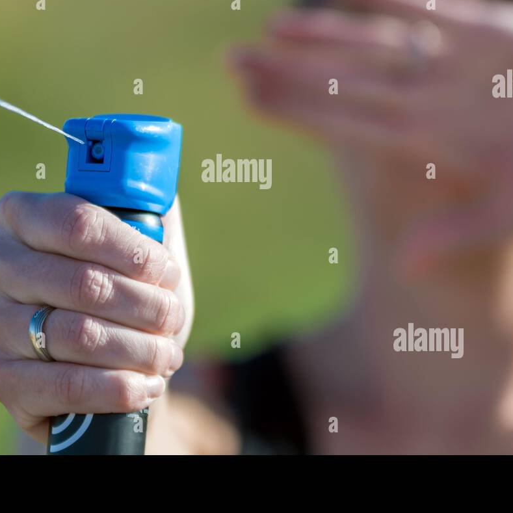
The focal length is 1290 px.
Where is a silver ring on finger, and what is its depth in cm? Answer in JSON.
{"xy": [39, 333], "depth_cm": 51.5}
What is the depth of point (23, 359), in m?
0.526
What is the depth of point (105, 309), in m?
0.505
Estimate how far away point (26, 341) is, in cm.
52.0
